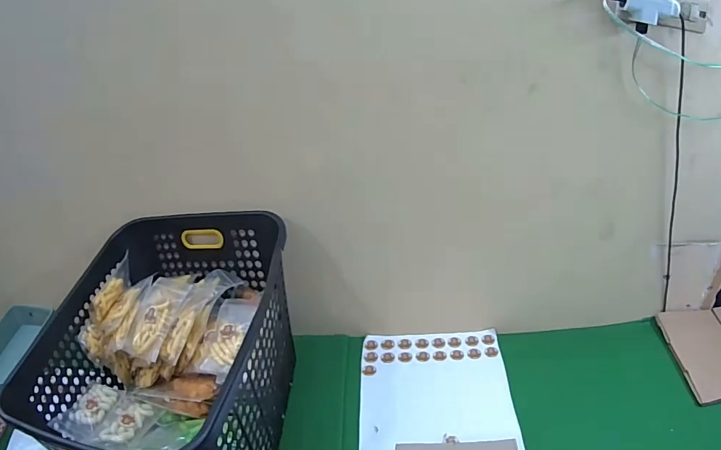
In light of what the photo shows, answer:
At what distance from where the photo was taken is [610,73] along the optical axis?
2.237 feet

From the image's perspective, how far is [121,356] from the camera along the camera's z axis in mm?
789

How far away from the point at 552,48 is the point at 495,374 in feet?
2.239

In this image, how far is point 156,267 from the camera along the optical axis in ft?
3.145

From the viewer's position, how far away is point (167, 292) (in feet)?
2.687

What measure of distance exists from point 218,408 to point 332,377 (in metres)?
0.472

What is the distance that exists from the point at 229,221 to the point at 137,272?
0.268 meters

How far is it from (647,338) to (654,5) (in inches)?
31.57

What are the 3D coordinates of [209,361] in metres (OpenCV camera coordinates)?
(-0.274, 0.232, 0.725)

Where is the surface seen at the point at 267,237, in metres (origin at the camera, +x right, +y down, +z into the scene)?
(-0.188, 0.026, 0.882)

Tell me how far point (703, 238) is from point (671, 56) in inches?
20.60

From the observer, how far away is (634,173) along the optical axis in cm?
78.2

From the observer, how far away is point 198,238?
0.936m

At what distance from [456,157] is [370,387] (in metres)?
0.514

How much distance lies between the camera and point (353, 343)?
3.396 ft

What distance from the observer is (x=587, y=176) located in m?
0.805

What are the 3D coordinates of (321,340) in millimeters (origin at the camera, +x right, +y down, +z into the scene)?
(-98, 271, 1031)

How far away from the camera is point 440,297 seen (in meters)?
0.983
